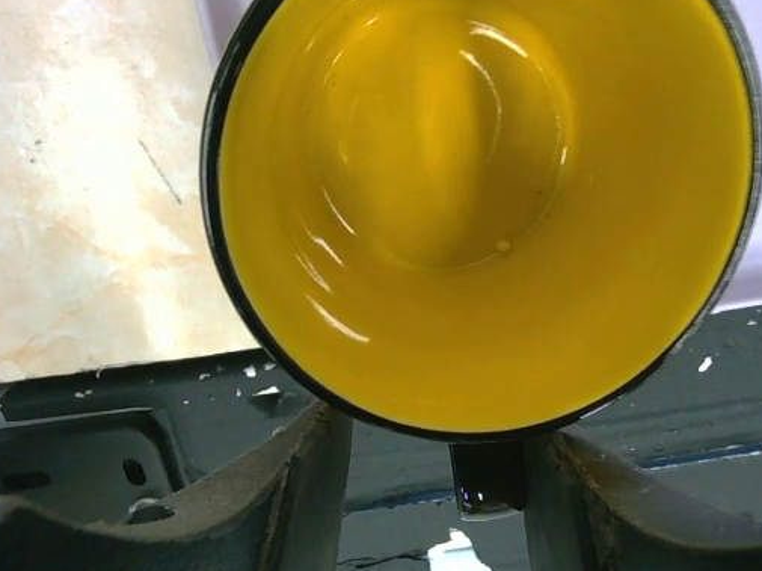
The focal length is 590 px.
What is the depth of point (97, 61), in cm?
15.4
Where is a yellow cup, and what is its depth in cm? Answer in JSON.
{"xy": [483, 169], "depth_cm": 14.3}
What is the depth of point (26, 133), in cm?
16.0
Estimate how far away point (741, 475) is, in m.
0.23
